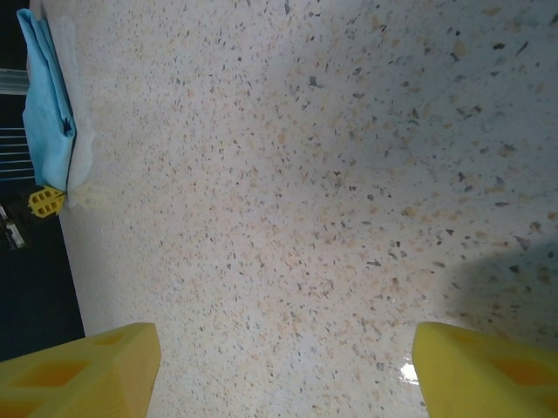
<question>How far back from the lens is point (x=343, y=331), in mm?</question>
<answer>around 132 mm</answer>
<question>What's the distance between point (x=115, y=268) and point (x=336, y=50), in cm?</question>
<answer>around 36.7 cm</answer>
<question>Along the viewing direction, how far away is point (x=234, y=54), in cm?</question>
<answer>around 15.6 cm</answer>
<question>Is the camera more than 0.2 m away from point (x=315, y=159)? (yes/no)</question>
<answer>no</answer>
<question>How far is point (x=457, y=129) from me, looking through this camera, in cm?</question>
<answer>around 8.9 cm</answer>
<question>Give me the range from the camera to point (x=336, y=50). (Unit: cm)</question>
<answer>around 11.4 cm</answer>
